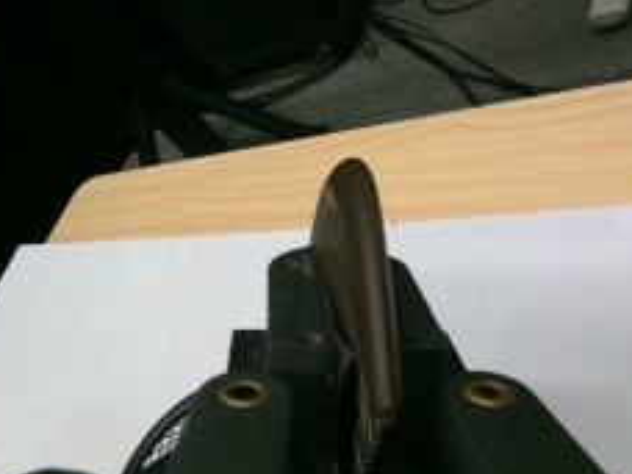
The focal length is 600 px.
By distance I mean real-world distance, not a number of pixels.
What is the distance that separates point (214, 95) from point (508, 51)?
689 mm

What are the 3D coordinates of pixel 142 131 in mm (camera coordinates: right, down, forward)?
(-431, -261, 1484)

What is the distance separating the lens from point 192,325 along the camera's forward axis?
0.369 m

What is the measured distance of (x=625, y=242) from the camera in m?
0.257

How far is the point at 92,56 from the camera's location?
4.649 feet

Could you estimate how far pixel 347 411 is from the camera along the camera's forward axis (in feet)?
0.260

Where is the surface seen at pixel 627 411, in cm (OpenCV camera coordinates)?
(11.2, 6.3, 21.9)

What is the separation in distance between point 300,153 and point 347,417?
1.238 ft

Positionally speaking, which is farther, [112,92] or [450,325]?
[112,92]

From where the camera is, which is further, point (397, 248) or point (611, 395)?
point (397, 248)

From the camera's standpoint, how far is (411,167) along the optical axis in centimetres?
37.8

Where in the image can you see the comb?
(358,284)

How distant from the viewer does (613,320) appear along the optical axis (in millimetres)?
241

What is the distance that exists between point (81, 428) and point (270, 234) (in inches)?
6.71

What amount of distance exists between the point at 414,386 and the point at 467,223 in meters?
0.236

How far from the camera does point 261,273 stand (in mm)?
364

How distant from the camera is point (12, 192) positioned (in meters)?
1.325

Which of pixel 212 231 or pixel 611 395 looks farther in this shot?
pixel 212 231
